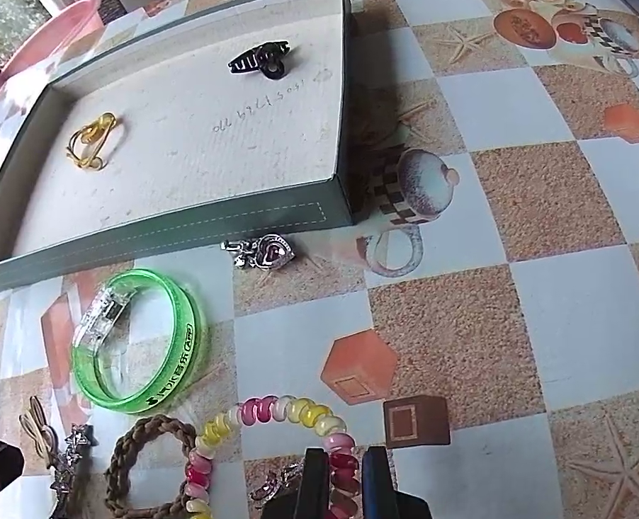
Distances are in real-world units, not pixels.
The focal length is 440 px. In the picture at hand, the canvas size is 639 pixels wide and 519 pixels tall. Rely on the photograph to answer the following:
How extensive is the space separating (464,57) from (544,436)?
0.23 meters

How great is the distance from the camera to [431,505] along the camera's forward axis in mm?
142

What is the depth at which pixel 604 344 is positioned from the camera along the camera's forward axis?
0.15 m

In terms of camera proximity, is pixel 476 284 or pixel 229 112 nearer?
pixel 476 284

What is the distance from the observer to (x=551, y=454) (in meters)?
0.14

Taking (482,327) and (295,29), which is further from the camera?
(295,29)

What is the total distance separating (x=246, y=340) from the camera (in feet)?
0.64

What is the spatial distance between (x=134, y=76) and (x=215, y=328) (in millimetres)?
274

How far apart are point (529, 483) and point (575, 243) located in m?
0.11

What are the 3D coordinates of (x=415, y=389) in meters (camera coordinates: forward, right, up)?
(0.165, 0.038, -0.051)

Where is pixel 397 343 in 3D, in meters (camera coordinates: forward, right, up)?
(0.176, 0.032, -0.035)

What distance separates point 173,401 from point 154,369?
0.02m

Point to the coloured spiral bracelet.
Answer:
[268, 415]

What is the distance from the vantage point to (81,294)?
24.3cm

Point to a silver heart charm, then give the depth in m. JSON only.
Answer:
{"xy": [268, 248], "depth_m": 0.210}

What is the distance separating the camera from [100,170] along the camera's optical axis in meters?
0.29

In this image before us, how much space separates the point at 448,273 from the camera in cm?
18.5

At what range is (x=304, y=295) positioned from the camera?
7.80 inches

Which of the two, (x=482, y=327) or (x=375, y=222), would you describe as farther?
(x=375, y=222)
